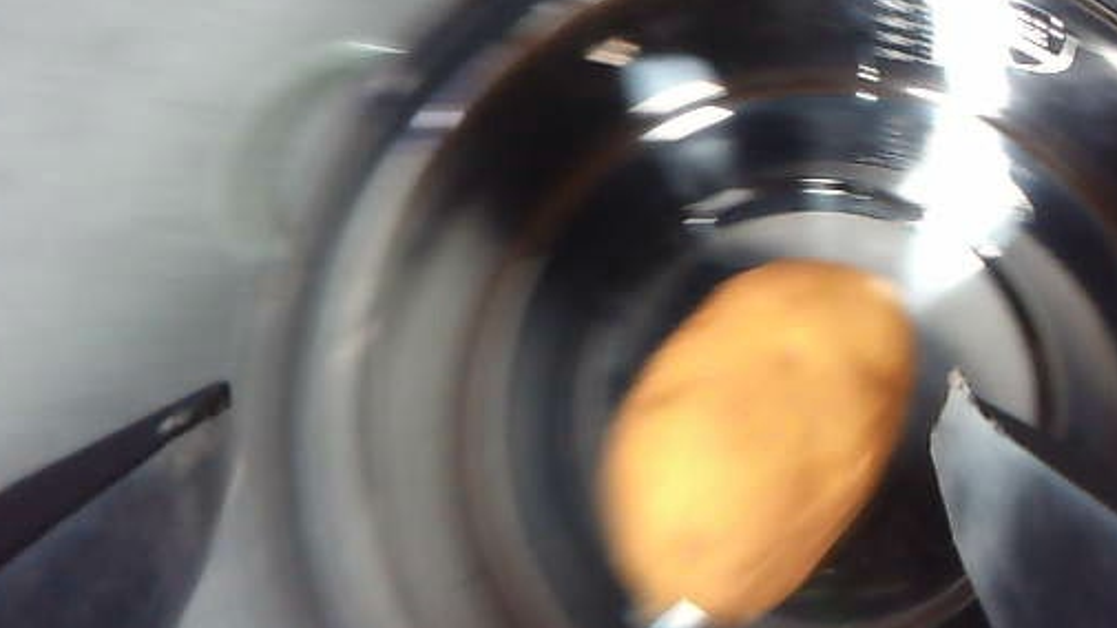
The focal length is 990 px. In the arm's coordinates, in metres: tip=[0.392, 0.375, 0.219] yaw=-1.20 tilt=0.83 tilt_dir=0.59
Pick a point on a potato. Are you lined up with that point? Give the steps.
Potato: pixel (759, 438)
Where the gripper would land if lowered straight down: (686, 518)
Error right in the picture: about 0.017 m
Error up in the picture: about 0.016 m
Picture right, in the arm's axes = (cos(yaw), sin(yaw)) = (cos(-1.20), sin(-1.20)) = (0.362, -0.932)
Picture up, in the arm's axes = (-sin(yaw), cos(yaw)) = (0.932, 0.362)
Move = error right * picture right + error up * picture up = 0.017 * (0.362, -0.932) + 0.016 * (0.932, 0.362) = (0.021, -0.010) m
Goal = tip + move = (0.392, 0.375) + (0.021, -0.010) = (0.413, 0.365) m
Distance to move = sqrt(0.021^2 + (-0.010)^2) = 0.023 m
Lined up (within 0.02 m)? 0.023 >= 0.02, so no
